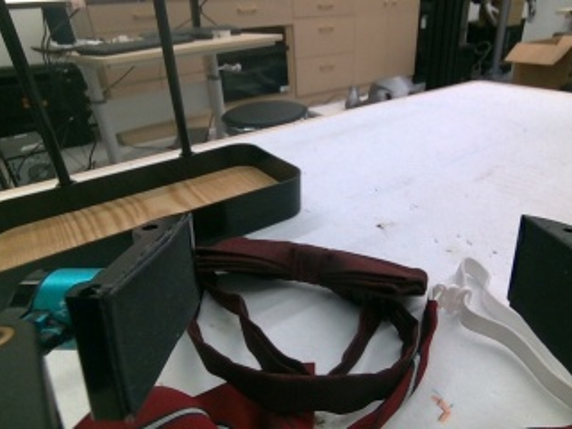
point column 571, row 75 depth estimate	6.3 feet.
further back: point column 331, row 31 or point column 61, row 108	Point column 331, row 31.
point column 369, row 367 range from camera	0.5 feet.
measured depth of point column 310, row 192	1.1 feet.
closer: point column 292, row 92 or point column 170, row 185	Point column 170, row 185.
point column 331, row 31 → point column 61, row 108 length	6.2 feet.
